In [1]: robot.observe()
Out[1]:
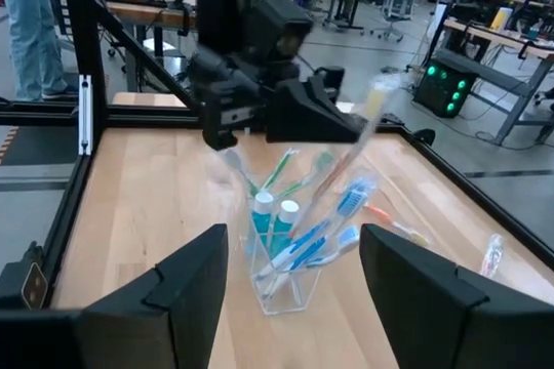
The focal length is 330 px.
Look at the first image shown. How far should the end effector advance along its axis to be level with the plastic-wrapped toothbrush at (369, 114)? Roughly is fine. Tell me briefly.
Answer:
About 19 cm along the axis.
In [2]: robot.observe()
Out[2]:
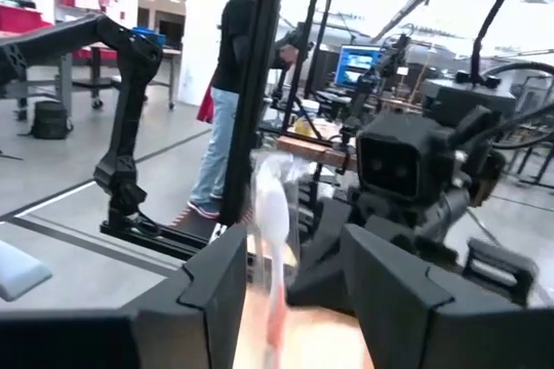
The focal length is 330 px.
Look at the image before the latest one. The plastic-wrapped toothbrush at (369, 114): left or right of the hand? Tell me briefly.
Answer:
The plastic-wrapped toothbrush at (369, 114)? right.
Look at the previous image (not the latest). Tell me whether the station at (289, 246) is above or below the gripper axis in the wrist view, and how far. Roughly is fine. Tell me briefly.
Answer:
Go 16 cm down.
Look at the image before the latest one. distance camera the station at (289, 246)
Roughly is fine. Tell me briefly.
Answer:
I'd estimate 40 cm.
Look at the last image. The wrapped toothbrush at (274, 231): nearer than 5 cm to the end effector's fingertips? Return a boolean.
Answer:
True
